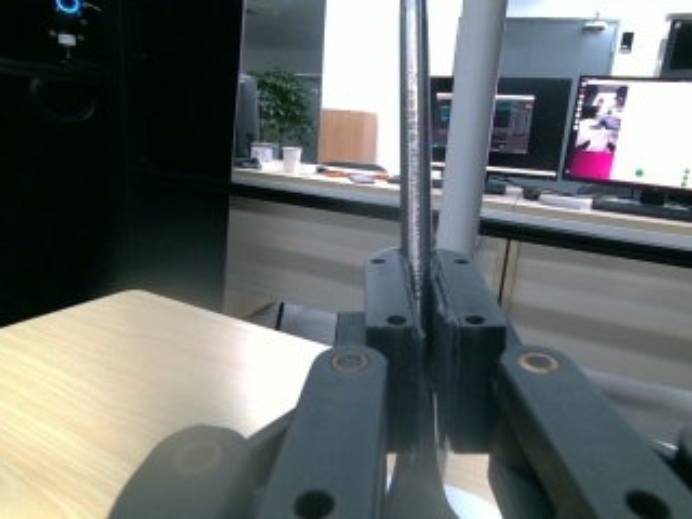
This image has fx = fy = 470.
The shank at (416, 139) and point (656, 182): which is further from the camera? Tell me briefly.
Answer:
Of the shank at (416, 139) and point (656, 182), the one farther from the camera is point (656, 182).
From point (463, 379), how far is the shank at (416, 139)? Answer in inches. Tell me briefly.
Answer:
The straight-line distance between point (463, 379) and the shank at (416, 139) is 2.1 in.
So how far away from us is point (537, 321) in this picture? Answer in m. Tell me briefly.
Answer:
In this image, the depth of point (537, 321) is roughly 1.480 m.
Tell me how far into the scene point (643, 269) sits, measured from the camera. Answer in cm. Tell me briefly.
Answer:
Point (643, 269) has a depth from the camera of 131.1 cm.
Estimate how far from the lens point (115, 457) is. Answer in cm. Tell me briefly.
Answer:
Measured from the camera, point (115, 457) is 40.6 cm away.
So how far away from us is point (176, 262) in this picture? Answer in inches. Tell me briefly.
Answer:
Relative to the camera, point (176, 262) sits at a depth of 62.2 in.
